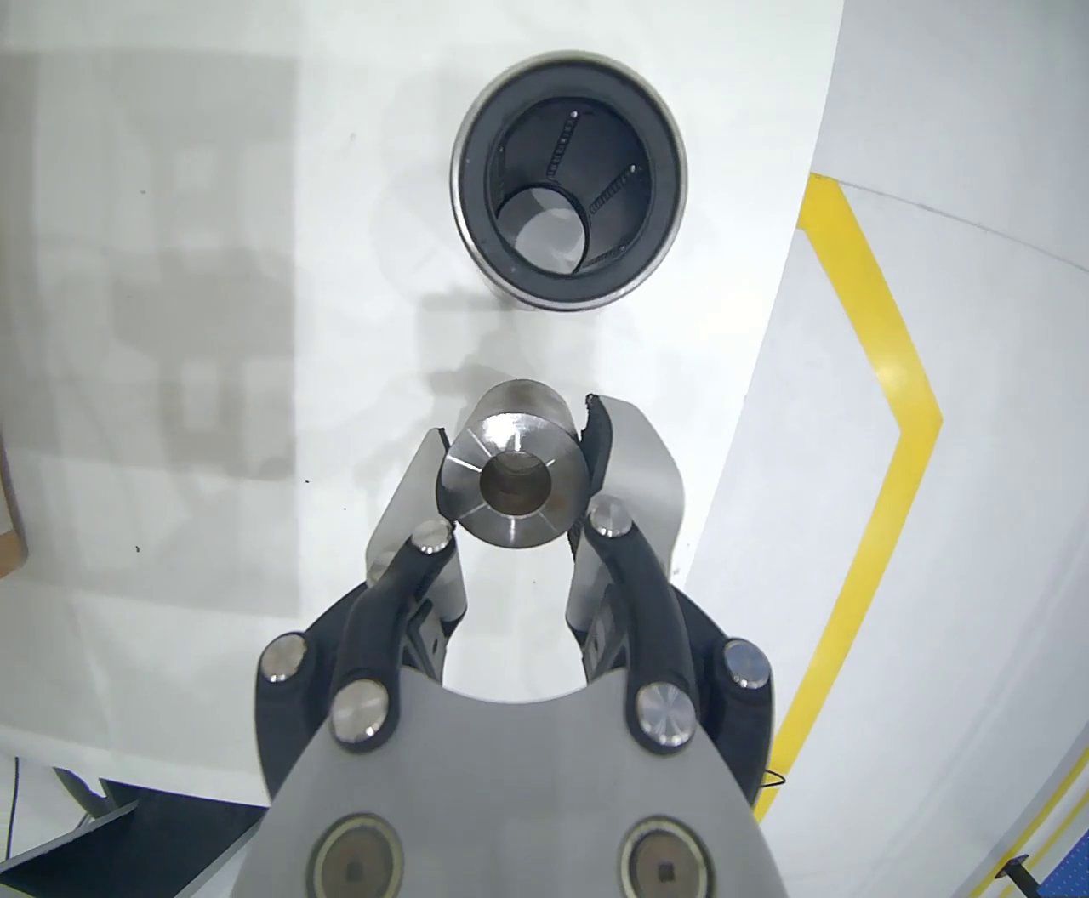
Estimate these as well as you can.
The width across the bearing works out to 5 cm.
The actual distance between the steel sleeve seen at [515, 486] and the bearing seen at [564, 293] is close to 5 cm.
